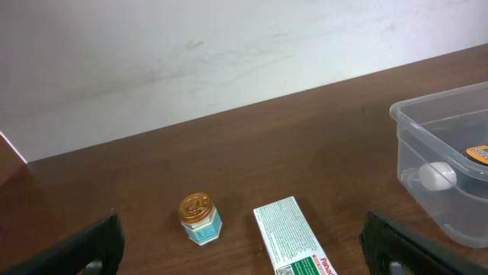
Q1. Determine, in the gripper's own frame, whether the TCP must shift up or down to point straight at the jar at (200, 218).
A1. down

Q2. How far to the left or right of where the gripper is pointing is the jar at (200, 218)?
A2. 1.9in left

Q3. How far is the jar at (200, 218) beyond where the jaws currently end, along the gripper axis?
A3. 5.4in

